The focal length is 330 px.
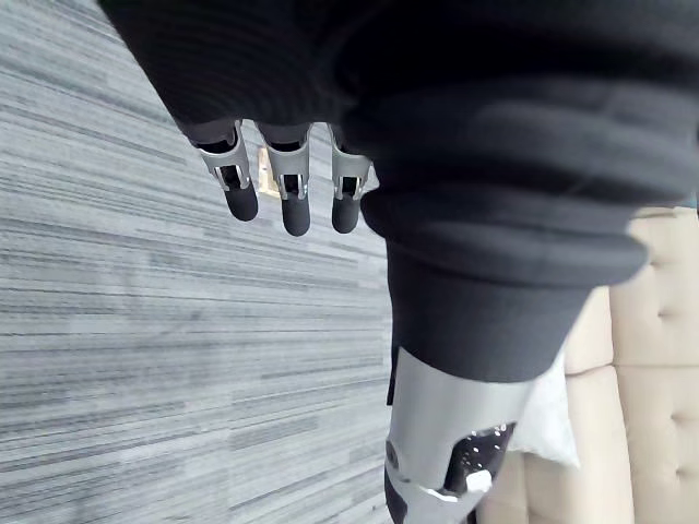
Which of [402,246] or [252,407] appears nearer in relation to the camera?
[402,246]

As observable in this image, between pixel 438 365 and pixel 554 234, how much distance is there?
32 mm

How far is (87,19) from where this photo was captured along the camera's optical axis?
490mm

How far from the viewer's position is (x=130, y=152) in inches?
20.36

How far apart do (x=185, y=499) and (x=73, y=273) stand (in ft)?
1.29

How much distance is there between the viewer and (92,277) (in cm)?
47.7

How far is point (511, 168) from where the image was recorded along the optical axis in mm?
47

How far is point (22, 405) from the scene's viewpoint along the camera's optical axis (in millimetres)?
419

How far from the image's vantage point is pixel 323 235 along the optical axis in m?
0.78

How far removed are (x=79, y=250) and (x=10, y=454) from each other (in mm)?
272

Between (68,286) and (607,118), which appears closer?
(607,118)

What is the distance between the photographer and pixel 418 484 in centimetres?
8.1

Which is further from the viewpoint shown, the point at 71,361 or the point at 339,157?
the point at 71,361

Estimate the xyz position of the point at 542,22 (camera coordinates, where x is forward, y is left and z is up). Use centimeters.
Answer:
(3.9, -2.2, 3.0)

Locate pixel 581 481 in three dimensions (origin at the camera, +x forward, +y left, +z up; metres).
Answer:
(0.942, -0.640, -0.602)

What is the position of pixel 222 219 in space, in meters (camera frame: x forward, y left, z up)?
(0.612, 0.252, 0.097)

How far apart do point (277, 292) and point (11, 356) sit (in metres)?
0.39

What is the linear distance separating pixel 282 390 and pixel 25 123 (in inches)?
22.97

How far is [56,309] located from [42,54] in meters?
0.36

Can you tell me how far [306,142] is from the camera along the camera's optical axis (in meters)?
0.14

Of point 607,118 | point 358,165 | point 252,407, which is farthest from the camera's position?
point 252,407

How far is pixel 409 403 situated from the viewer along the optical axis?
0.242ft

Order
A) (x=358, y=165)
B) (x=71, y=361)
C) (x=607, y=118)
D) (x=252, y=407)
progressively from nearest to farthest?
(x=607, y=118) < (x=358, y=165) < (x=71, y=361) < (x=252, y=407)
